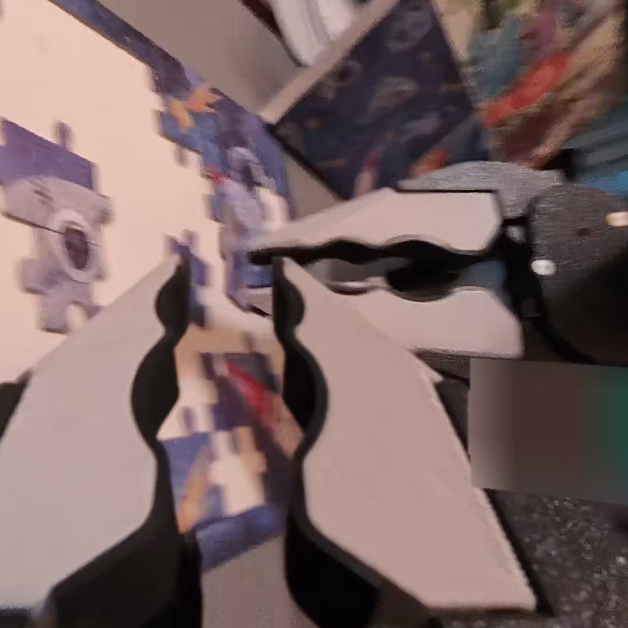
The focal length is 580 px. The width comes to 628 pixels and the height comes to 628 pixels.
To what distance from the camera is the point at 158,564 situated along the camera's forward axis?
69 mm

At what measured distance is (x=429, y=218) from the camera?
0.736 ft

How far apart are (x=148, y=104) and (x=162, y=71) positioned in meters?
0.026

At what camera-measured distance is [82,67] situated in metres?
0.203

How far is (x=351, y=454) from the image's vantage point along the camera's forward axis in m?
0.082

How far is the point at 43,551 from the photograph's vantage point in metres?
0.064

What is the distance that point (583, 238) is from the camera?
23.6 cm

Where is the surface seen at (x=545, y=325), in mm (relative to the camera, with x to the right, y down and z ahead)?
(81, 4, 225)

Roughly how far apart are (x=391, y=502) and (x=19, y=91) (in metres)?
0.168

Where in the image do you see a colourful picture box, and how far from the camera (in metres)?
(524, 0), 0.374 metres

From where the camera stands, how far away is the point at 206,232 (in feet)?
0.829

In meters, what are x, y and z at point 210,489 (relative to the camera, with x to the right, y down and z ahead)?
(-0.039, 0.064, 0.210)

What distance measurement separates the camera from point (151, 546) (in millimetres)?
67
